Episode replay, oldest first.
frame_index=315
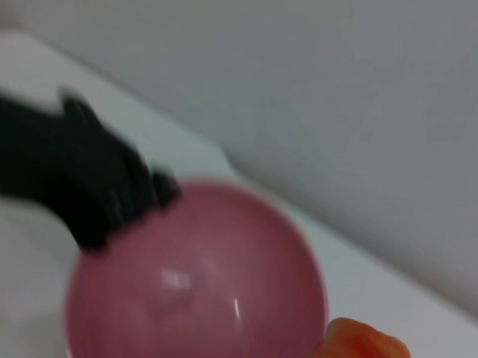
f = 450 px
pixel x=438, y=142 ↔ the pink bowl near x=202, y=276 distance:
23.3 cm.
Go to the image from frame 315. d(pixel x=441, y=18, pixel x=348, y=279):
25.3 cm.
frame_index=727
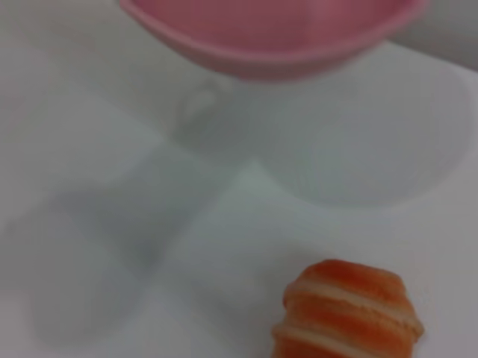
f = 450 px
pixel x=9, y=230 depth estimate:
27.5 cm.
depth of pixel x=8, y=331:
24.0 cm.
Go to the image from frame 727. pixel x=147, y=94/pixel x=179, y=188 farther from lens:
Pixel x=147, y=94.
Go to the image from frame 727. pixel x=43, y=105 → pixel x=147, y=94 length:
7.6 cm.
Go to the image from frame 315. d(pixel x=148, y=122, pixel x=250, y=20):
20.6 cm.
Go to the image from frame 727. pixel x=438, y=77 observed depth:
32.5 cm.
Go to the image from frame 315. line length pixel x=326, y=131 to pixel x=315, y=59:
7.3 cm.
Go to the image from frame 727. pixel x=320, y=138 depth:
29.9 cm.
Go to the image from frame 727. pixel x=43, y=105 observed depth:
33.4 cm.
